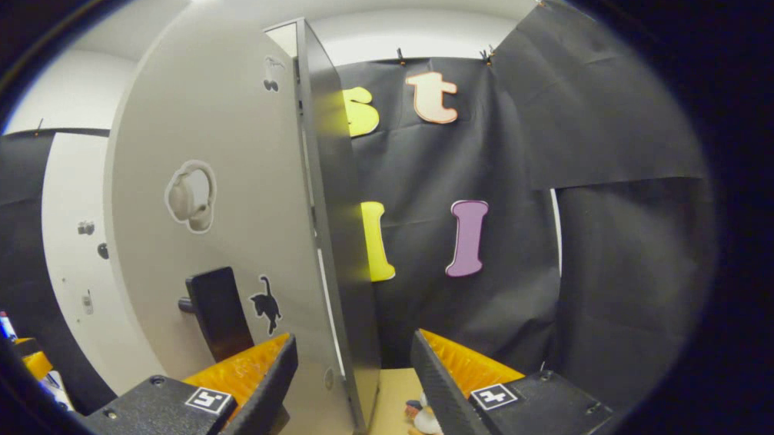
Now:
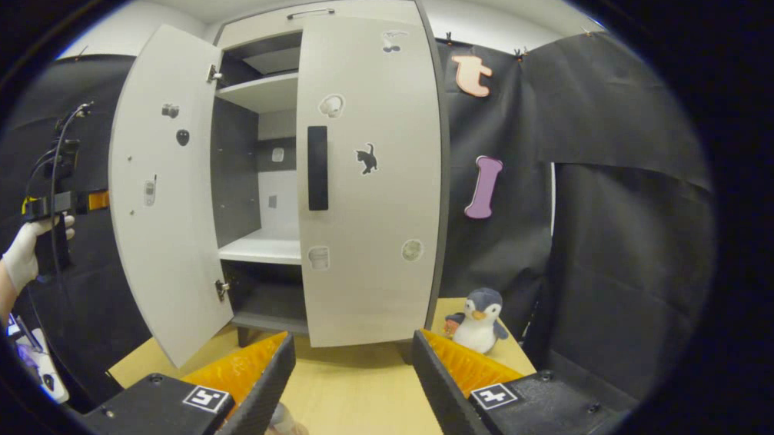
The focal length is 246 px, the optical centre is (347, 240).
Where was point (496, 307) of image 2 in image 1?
hidden
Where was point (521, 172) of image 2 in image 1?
[513, 208]
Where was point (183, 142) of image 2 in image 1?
[105, 255]
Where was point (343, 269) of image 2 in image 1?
hidden
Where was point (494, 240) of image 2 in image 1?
[489, 292]
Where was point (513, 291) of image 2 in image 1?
[518, 344]
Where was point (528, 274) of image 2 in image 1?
[535, 323]
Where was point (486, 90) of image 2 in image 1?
[452, 112]
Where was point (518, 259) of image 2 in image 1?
[521, 311]
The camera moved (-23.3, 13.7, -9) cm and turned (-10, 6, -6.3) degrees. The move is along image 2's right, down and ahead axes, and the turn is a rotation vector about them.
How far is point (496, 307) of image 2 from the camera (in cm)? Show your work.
Same point in image 1: hidden, so can't triangulate
Estimated depth ≈ 50.4 cm
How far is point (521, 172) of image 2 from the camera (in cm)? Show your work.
Same point in image 1: (513, 208)
Lens distortion: too large to triangulate
Estimated depth ≈ 83.2 cm
